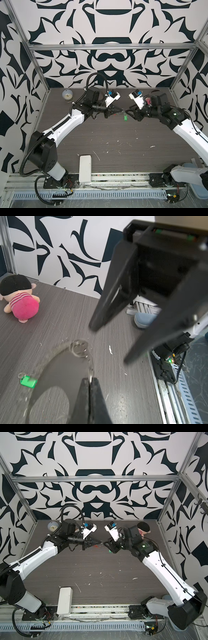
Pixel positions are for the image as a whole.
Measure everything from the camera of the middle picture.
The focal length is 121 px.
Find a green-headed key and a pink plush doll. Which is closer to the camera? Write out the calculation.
Green-headed key: at (28, 381), depth ≈ 32.3 cm
Pink plush doll: at (22, 303), depth ≈ 42.4 cm
Depths: 32.3 < 42.4
Closer: green-headed key
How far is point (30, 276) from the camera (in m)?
0.705
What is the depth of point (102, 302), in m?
0.107
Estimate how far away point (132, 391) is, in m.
0.373
